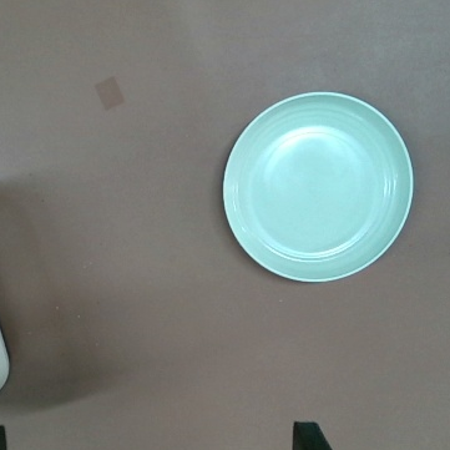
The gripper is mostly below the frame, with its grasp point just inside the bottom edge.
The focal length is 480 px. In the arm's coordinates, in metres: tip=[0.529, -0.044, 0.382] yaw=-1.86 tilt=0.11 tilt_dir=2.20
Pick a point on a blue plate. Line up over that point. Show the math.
Blue plate: at (319, 168)
Spot straight below the gripper: (197, 247)
Gap right in the image ~ 0.134 m
Gap up in the image ~ 0.086 m
Image right, in the arm's axes = (cos(yaw), sin(yaw)) = (cos(-1.86), sin(-1.86)) = (-0.285, -0.958)
Image up, in the arm's axes = (-sin(yaw), cos(yaw)) = (0.958, -0.285)
Move = gap right * image right + gap up * image up = 0.134 * (-0.285, -0.958) + 0.086 * (0.958, -0.285) = (0.044, -0.153) m
Target = tip + move = (0.529, -0.044) + (0.044, -0.153) = (0.573, -0.197) m
Distance to move = sqrt(0.044**2 + (-0.153)**2) = 0.159 m
Lined up before moving (within 0.02 m)? 0.159 >= 0.02, so no
